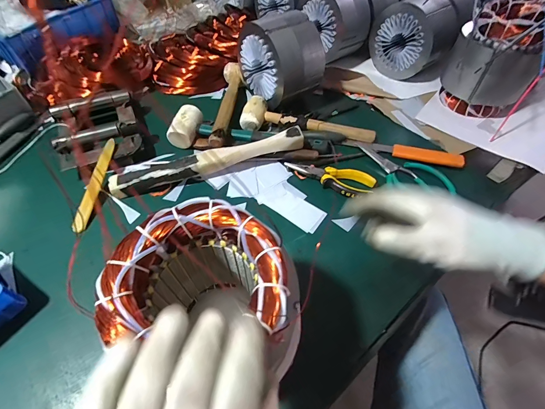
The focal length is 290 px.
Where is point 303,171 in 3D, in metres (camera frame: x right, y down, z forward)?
(0.053, -0.056, 0.498)

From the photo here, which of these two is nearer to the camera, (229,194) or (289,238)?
(289,238)

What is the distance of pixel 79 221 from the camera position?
44.1cm

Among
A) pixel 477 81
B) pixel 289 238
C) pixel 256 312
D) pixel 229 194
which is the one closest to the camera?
pixel 256 312

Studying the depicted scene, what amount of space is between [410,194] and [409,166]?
232mm

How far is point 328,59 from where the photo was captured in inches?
28.43

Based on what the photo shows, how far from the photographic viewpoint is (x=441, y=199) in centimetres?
29.9

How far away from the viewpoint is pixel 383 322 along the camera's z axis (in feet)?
1.213

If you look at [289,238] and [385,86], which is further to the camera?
[385,86]

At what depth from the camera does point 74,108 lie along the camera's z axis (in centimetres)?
53.8

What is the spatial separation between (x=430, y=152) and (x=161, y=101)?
0.553 metres

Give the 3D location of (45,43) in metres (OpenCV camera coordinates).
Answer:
(-0.518, -0.367, 0.665)

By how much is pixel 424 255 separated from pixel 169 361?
239 mm

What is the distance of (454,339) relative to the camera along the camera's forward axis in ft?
1.749

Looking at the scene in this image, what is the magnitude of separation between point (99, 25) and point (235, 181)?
24.52 inches

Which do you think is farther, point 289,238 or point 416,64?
point 416,64

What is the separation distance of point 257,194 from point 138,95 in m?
0.375

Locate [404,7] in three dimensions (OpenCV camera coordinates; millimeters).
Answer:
(286, -426, 632)

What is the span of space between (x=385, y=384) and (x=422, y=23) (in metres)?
0.721

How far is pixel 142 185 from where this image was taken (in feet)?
1.537

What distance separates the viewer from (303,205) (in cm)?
47.3

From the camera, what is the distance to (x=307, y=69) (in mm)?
551

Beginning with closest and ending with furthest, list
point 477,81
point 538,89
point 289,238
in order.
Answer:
point 289,238 < point 477,81 < point 538,89
